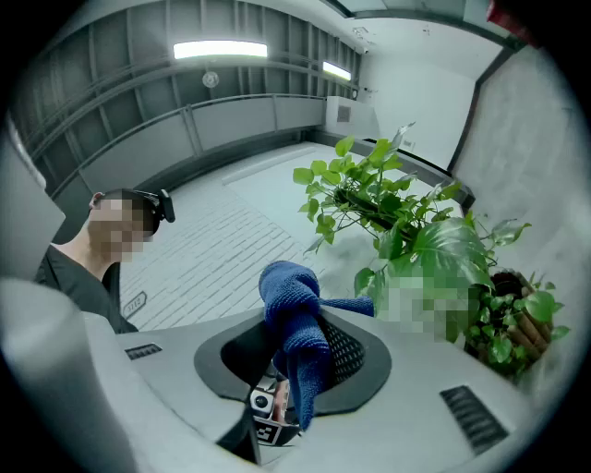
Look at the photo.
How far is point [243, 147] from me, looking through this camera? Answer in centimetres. 215.4
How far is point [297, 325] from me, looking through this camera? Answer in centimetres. 7.6
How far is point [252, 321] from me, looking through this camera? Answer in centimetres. 7.7
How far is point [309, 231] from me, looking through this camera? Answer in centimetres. 103.4
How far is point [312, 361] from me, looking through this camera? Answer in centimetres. 6.5
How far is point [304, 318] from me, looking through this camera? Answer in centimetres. 8.0
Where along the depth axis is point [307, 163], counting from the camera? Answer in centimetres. 192.2
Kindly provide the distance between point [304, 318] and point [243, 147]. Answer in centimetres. 280.9
